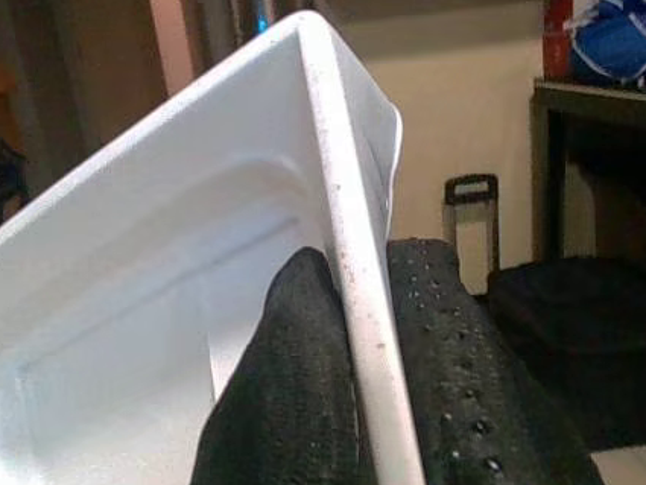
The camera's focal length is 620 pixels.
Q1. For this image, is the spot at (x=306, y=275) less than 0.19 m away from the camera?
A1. Yes.

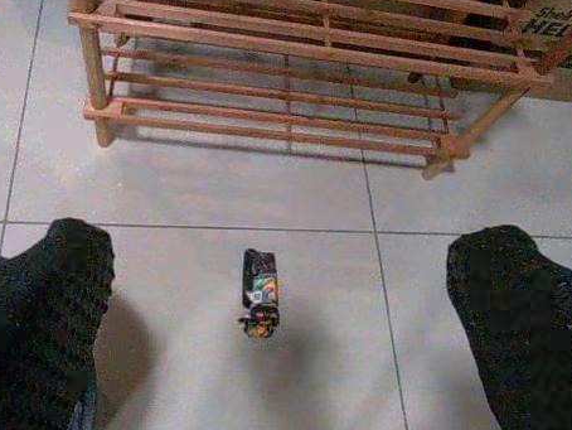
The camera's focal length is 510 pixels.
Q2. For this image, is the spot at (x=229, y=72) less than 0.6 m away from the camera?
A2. No.

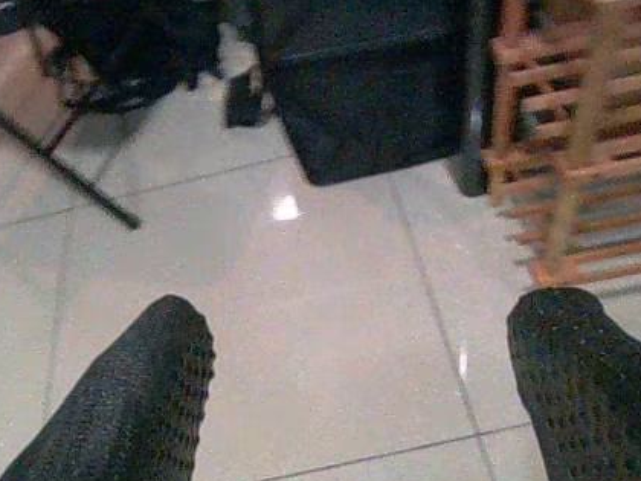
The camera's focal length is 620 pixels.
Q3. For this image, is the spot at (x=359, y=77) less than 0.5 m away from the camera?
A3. No.

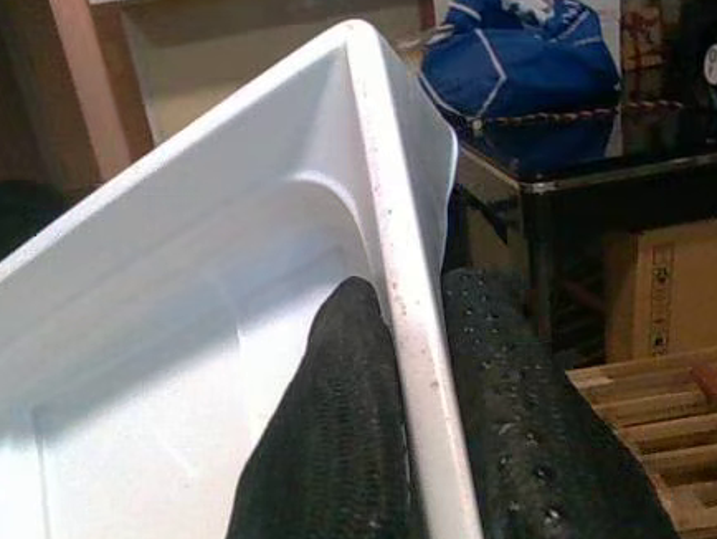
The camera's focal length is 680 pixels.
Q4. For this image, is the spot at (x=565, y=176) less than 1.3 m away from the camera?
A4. Yes.

